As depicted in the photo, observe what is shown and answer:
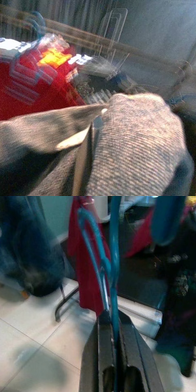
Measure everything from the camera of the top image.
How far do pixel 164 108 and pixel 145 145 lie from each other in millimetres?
31

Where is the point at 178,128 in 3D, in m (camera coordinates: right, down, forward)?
(0.035, 0.014, 0.073)

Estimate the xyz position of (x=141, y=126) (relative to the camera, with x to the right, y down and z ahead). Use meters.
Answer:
(0.017, 0.012, 0.067)

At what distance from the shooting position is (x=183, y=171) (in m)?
0.076

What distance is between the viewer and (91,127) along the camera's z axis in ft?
0.237

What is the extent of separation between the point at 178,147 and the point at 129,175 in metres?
0.025

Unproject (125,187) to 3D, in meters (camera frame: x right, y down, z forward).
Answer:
(0.009, 0.029, 0.053)

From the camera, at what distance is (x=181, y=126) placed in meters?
0.077

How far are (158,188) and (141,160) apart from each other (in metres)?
0.011

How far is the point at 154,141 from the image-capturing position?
6.1 centimetres

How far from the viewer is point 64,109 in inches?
4.93

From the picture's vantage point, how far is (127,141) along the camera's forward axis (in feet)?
0.203

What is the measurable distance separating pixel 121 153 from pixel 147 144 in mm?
10

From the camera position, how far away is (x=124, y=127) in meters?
0.067

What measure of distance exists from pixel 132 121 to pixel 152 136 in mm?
10

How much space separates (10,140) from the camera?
99 millimetres

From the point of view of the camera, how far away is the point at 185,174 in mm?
82

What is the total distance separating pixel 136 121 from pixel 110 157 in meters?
0.019
